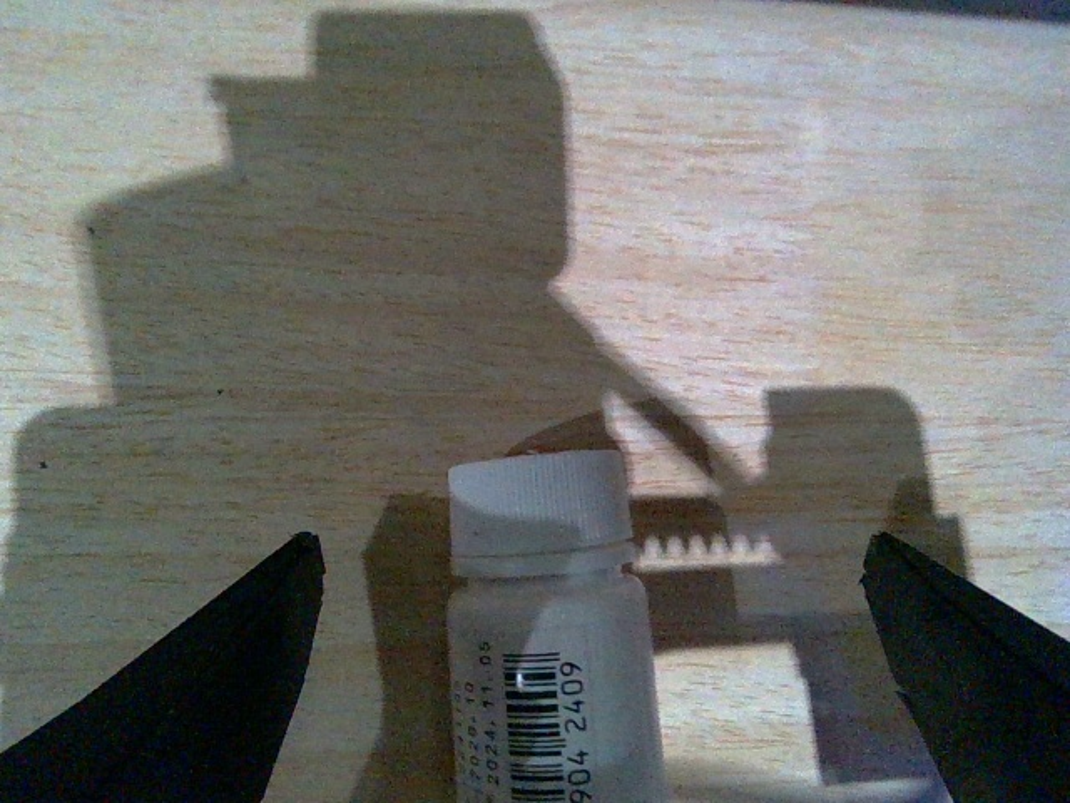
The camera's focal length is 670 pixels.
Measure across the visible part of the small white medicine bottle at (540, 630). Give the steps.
Real span: about 2.7 cm
Edges: (450, 636), (647, 625)
Span in the image = sqrt((647 - 450)^2 + (636 - 625)^2) = 197 px
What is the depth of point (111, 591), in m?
0.11
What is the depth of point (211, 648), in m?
0.07
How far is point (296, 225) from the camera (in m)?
0.12
